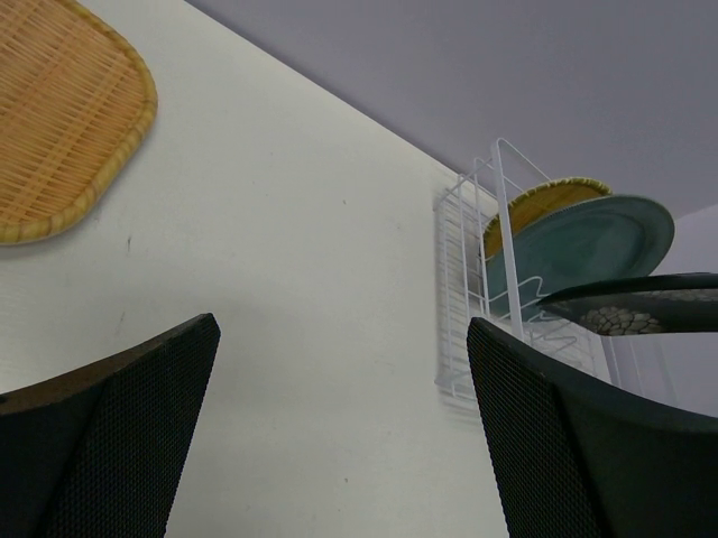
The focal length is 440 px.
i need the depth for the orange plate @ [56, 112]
28.9 centimetres

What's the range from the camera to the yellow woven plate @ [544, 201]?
51.0 centimetres

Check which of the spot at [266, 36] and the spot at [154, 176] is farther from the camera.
the spot at [266, 36]

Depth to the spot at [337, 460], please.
35.7 centimetres

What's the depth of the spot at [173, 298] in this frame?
31.4 centimetres

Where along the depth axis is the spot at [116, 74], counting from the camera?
31.9 centimetres

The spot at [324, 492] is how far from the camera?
34.0 centimetres

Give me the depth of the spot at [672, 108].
54.8 centimetres

